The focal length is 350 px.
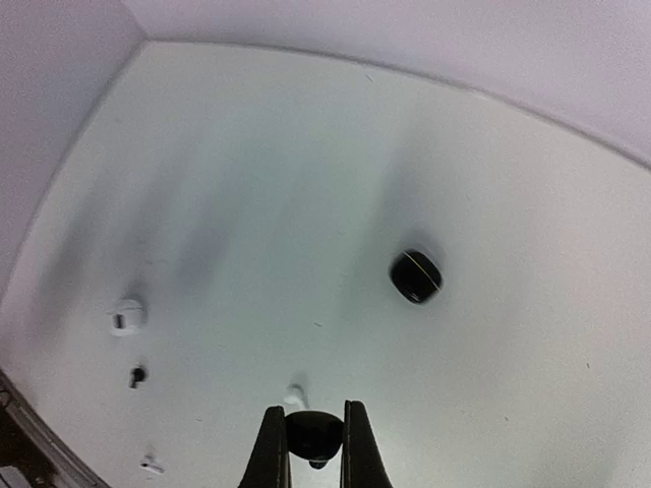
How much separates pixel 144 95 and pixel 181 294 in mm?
380

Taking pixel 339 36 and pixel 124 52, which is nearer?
pixel 339 36

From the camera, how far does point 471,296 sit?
0.352 m

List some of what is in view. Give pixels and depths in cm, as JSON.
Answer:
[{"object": "small black earbud", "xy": [313, 436], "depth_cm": 7.6}, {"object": "small white case", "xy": [127, 316], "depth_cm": 38.9}]

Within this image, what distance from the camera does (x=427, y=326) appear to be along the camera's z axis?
0.351 m

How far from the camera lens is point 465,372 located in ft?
1.081

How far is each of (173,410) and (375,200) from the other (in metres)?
0.351

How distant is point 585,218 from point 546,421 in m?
0.249

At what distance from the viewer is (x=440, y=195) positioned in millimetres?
391

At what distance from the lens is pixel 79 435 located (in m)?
0.372

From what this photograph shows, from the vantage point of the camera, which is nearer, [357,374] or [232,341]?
[357,374]

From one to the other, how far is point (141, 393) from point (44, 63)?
0.554m

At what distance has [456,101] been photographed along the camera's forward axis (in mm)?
426

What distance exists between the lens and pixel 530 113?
1.332 feet

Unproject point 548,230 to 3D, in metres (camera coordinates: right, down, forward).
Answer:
(0.275, -0.017, 0.356)

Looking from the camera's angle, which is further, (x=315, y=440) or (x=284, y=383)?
(x=284, y=383)

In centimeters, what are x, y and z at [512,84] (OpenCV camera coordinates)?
(27.1, -22.4, 40.3)

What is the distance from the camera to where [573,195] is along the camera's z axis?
36.1 cm
